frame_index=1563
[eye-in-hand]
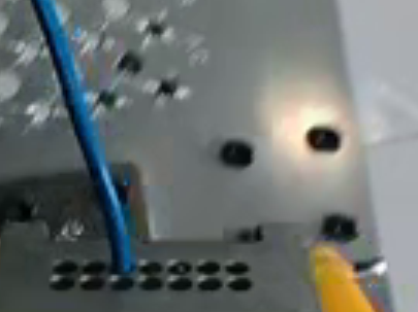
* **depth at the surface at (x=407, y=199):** 13 inches
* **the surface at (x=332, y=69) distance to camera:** 12 inches
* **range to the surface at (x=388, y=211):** 13 inches
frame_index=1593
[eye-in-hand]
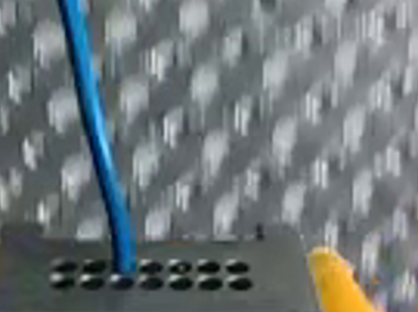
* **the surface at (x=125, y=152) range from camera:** 10 inches
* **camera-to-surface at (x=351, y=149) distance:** 10 inches
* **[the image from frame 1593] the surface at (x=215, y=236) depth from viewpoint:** 11 inches
